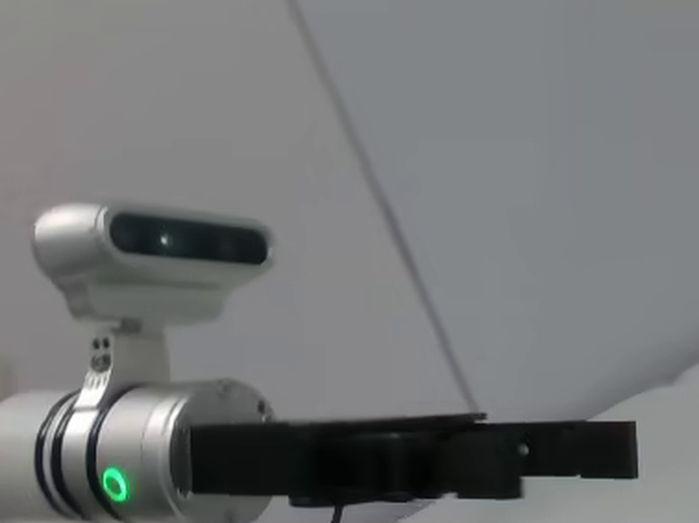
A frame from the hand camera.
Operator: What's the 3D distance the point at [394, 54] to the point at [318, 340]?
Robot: 227 millimetres
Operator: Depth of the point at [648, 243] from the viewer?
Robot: 926 millimetres
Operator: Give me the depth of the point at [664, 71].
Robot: 919 millimetres
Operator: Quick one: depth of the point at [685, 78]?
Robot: 923 millimetres
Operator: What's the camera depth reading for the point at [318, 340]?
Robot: 857 millimetres
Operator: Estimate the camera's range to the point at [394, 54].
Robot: 865 millimetres
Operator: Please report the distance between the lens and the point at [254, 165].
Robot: 838 millimetres
